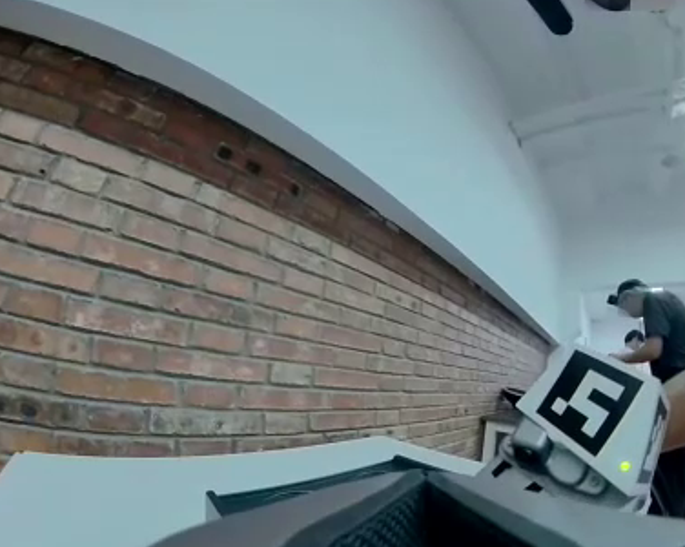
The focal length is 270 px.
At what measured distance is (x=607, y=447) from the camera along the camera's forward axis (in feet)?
0.271

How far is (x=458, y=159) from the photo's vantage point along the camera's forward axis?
3.718ft

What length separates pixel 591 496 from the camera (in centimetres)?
8.4

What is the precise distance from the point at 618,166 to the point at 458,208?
2.544 m

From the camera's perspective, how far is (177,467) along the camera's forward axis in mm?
368

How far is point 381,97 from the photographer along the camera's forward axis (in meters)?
0.843

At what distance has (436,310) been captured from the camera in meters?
1.093

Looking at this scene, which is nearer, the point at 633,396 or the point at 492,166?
the point at 633,396

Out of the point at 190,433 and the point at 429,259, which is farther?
the point at 429,259

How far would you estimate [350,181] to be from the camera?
77.7 cm

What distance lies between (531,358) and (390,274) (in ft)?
6.403

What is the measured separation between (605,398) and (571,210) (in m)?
3.783

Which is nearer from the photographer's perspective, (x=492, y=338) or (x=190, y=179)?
(x=190, y=179)

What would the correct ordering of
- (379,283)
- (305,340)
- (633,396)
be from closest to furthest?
(633,396) → (305,340) → (379,283)

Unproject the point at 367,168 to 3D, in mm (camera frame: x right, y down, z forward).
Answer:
(58, -283, 751)

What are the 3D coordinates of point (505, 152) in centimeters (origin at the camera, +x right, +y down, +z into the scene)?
(103.3, -87.4, 163.5)

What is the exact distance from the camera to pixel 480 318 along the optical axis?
1.364 meters

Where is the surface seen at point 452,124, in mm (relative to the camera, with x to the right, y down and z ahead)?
(454, -693, 1153)

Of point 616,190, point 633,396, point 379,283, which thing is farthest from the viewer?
point 616,190

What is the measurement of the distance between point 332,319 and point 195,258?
36.8 centimetres

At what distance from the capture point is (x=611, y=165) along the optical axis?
1944 millimetres

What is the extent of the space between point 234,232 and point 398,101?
0.692 meters

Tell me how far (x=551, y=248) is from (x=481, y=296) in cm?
160.1
